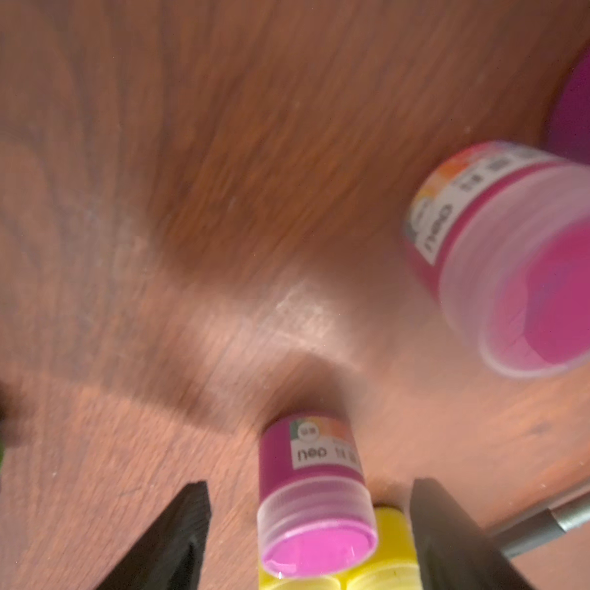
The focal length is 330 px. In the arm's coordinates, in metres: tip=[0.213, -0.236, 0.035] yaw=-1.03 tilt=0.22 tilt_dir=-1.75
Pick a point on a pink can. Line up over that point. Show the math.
Pink can: pixel (307, 459)
Spot straight below the gripper: (313, 490)
Error right in the picture ≈ -0.001 m
Error up in the picture ≈ 0.005 m
Picture right, in the arm's axes = (cos(yaw), sin(yaw)) = (cos(-1.03), sin(-1.03)) = (0.515, -0.857)
Picture up, in the arm's axes = (-sin(yaw), cos(yaw)) = (0.857, 0.515)
Move = error right × picture right + error up × picture up = -0.001 × (0.515, -0.857) + 0.005 × (0.857, 0.515) = (0.004, 0.003) m
Goal = tip + move = (0.213, -0.236) + (0.004, 0.003) = (0.217, -0.233) m
Distance to move = √(0.004² + 0.003²) = 0.005 m
Lined up before the move (within 0.02 m)? 0.005 < 0.02, so yes
